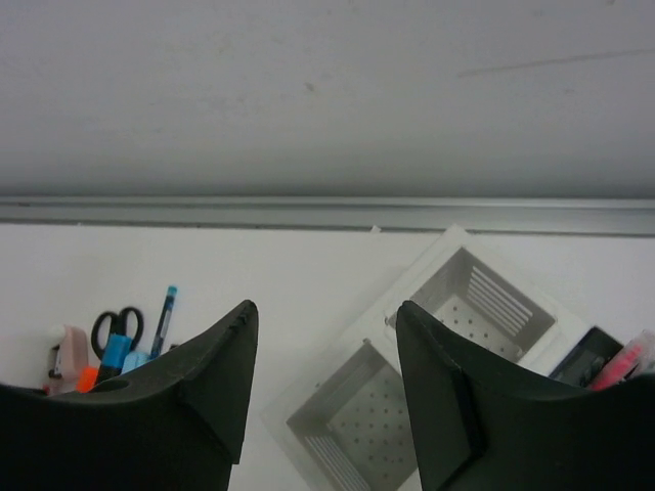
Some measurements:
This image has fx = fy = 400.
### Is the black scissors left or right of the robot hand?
left

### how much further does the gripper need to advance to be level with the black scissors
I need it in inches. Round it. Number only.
7

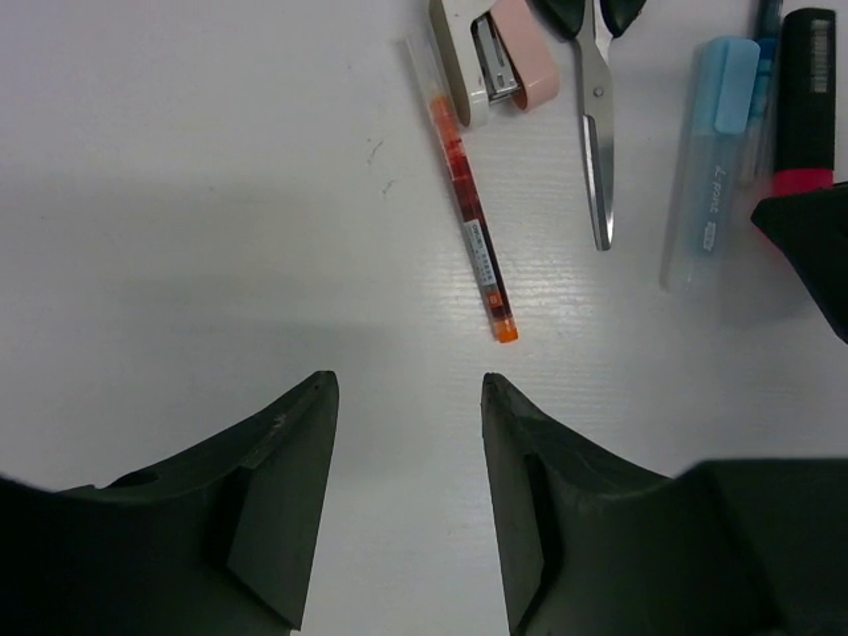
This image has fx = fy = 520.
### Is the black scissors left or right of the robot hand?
right

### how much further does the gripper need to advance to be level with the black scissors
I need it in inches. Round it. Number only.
7

